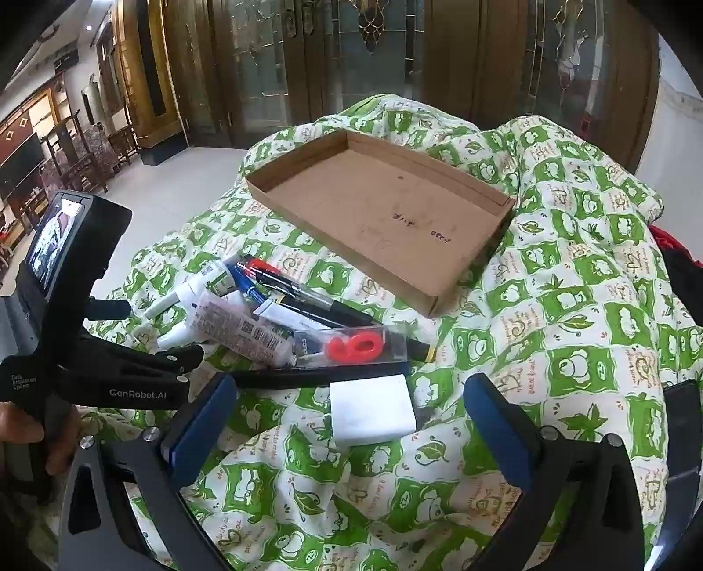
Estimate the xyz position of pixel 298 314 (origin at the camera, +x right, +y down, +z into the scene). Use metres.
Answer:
(-0.046, 0.016, 0.235)

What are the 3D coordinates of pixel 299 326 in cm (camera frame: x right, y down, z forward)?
(-4.3, 2.6, 22.8)

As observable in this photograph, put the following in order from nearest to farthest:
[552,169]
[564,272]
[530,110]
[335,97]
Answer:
[564,272] < [552,169] < [530,110] < [335,97]

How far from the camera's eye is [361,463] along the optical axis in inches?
6.41

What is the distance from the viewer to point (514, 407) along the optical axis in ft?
0.250

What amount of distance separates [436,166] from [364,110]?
0.200 metres

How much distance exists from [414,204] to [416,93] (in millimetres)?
1009

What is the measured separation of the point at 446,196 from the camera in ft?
1.123

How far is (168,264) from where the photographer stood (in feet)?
0.898

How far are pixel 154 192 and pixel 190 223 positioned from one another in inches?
72.42

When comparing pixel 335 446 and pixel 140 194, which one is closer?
pixel 335 446

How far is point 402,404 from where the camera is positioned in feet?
0.575

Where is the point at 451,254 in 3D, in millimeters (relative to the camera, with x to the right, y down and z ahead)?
(110, -45, 281)

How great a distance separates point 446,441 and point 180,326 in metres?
0.240

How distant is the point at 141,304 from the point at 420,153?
1.370ft

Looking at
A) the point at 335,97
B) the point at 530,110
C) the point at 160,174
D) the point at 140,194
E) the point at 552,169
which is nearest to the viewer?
the point at 552,169

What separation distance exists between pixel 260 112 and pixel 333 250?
1767 millimetres

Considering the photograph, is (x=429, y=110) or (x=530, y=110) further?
(x=530, y=110)

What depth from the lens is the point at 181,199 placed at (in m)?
1.398

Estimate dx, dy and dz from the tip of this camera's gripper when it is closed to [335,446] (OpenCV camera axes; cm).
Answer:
(-1.2, 6.6, 3.4)

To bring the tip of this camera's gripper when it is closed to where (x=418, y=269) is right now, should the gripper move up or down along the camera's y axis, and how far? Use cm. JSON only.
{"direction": "up", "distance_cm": 6.4}

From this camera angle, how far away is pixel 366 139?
15.50 inches

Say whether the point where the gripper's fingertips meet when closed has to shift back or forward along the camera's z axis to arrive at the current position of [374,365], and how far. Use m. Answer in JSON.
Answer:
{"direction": "forward", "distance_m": 0.074}

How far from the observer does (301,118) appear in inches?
52.89

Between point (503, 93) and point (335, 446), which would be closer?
point (335, 446)

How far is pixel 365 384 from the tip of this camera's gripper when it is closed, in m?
0.065

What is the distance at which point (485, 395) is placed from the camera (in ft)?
0.286
